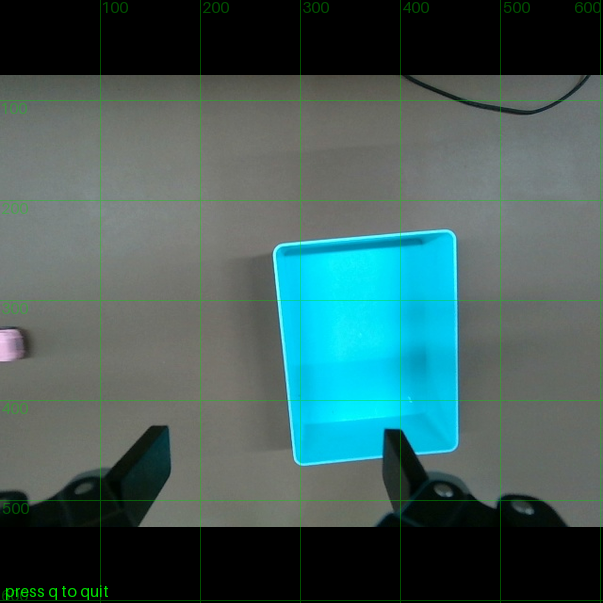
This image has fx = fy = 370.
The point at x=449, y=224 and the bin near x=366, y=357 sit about 25.2 cm from each other.
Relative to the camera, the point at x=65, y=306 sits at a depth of 58.4 cm.
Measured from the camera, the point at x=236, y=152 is 55.1 cm away.
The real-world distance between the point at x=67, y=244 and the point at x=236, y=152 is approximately 30.1 cm.
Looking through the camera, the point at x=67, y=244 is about 56.8 cm away.
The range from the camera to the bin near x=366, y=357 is 60.8 cm.
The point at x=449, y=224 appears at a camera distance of 57.6 cm.
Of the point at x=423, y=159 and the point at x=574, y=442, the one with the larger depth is the point at x=574, y=442.
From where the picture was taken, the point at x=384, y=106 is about 54.5 cm away.
